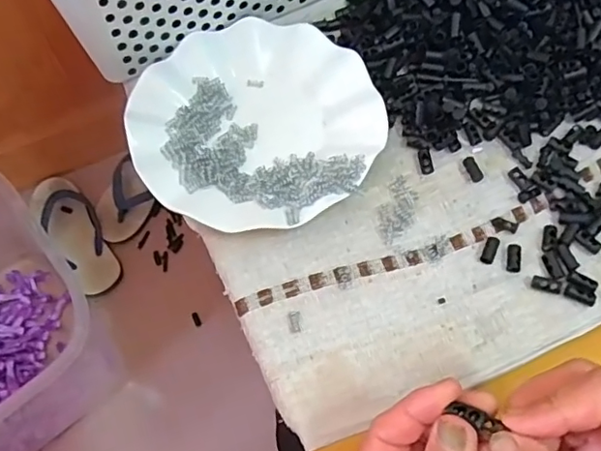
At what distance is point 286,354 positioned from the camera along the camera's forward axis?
35.5cm

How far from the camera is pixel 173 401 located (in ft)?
2.899

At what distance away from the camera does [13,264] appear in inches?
34.82

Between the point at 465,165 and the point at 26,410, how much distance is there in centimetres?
68.2

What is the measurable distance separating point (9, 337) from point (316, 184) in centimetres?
66.0

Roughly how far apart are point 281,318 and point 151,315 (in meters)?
0.588

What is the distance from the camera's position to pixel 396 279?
37.8 centimetres

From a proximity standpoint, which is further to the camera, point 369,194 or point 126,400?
point 126,400

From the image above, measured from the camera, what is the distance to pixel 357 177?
1.261ft

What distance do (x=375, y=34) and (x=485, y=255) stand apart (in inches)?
7.72

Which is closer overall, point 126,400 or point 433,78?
point 433,78

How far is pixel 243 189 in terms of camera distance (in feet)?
1.292

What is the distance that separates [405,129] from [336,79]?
6.7 cm

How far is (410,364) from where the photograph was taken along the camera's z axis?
1.158 ft

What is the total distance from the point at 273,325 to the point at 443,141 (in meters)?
0.187

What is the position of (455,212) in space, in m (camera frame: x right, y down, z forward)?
(0.111, -0.009, 0.398)

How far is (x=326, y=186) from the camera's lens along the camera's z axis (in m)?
0.379

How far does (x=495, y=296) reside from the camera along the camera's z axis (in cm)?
36.6

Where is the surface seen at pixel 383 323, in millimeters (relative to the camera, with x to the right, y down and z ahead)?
(55, 64, 364)

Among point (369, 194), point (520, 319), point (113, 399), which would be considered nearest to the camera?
point (520, 319)

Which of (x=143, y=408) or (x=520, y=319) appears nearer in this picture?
(x=520, y=319)

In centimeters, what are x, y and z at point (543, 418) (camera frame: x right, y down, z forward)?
(10.4, 8.3, 23.9)

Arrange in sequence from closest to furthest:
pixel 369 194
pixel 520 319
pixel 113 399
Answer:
pixel 520 319, pixel 369 194, pixel 113 399
